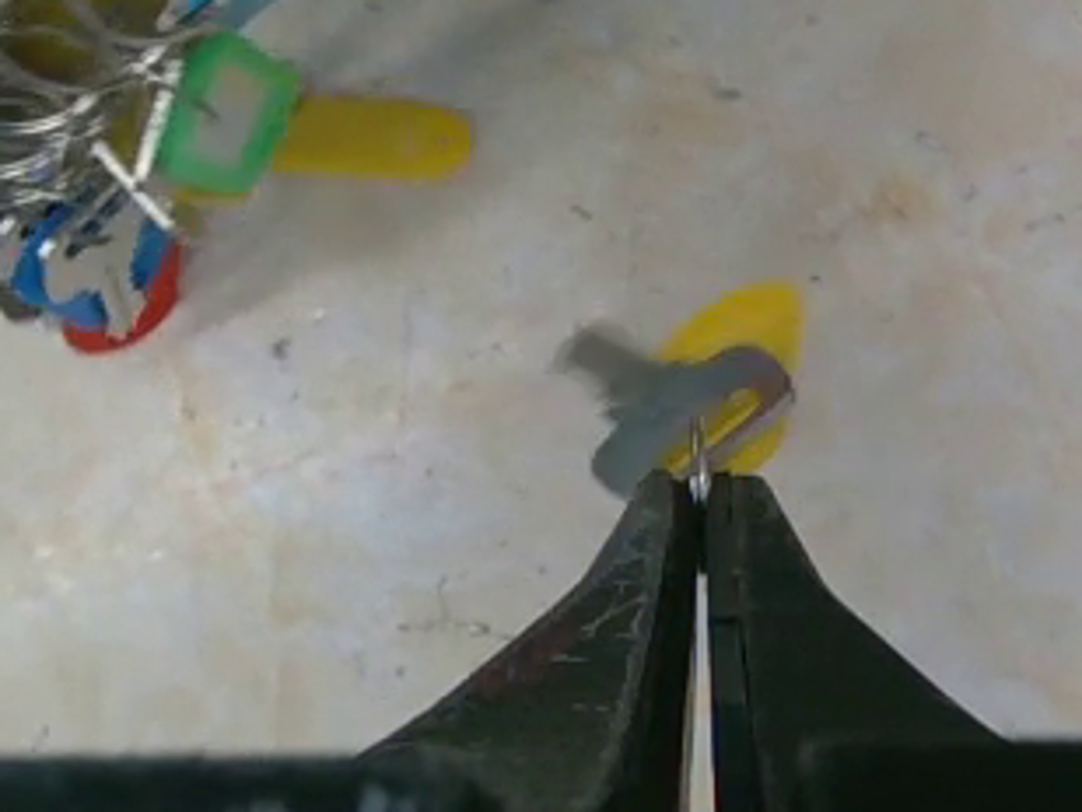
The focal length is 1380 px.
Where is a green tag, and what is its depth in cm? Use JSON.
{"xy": [232, 103], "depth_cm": 17.3}
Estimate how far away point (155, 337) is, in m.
0.27
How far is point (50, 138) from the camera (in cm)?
16.3
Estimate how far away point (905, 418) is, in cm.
27.6
